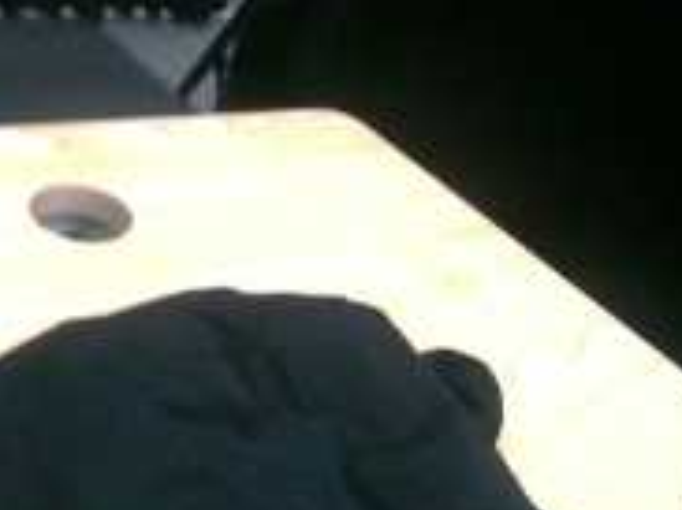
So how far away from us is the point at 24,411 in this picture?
Approximately 22.9 cm
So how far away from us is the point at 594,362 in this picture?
Approximately 42.4 cm
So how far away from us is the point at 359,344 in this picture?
Approximately 29.5 cm
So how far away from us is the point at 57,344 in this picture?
Approximately 24.4 cm
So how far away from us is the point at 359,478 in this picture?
Approximately 26.1 cm
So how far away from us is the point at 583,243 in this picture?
Approximately 120.1 cm
